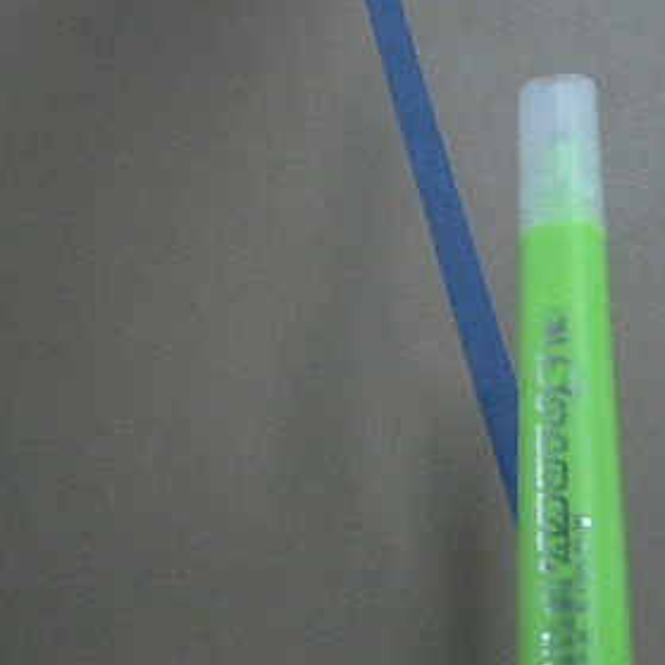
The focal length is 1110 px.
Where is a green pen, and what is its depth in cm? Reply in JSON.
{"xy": [573, 556], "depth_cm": 15.5}
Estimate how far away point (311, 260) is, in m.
0.284
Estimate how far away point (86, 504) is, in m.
0.253
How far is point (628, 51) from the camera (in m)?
0.318
